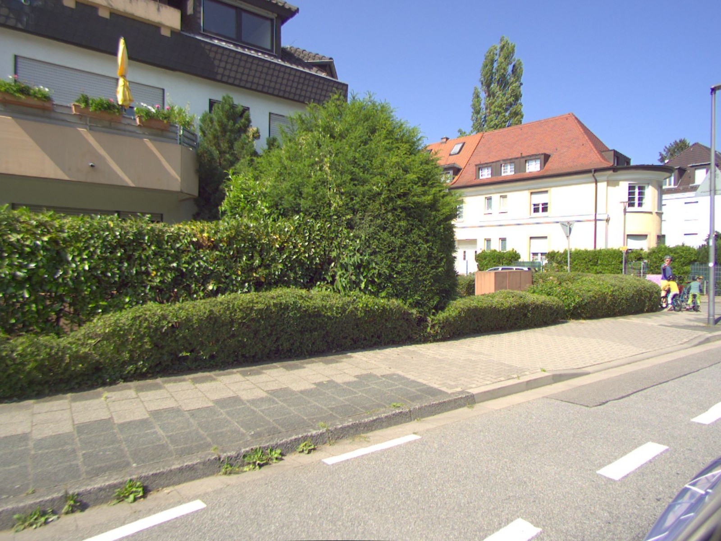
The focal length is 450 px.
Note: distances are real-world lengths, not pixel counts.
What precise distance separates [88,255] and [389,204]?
4559mm

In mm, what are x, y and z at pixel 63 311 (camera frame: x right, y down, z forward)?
(-3693, 492, 5402)

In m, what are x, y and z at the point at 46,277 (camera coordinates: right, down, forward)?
(-3.74, 0.08, 5.17)

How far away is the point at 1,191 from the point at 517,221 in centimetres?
3064

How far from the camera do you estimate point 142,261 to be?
19.0 feet

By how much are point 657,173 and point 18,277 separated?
1288 inches

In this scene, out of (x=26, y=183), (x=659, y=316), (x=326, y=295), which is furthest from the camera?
(x=659, y=316)

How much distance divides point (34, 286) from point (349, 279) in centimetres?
431

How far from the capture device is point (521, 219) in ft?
110

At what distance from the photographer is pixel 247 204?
308 inches

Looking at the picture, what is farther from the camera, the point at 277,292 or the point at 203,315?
the point at 277,292

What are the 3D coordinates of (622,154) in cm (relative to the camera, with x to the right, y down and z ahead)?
(1819, -776, 3196)

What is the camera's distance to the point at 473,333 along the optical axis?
867 cm

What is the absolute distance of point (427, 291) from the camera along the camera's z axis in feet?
26.3

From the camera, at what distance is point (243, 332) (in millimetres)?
5989

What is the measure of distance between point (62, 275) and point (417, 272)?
529 centimetres

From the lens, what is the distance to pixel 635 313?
1287 cm

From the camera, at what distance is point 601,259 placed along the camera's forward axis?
79.7ft

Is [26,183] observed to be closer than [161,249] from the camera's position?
No

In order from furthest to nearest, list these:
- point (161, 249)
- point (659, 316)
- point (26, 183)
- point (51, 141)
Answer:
point (659, 316) > point (26, 183) > point (51, 141) > point (161, 249)

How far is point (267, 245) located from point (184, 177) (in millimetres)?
3243

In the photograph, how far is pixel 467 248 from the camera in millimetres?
36783
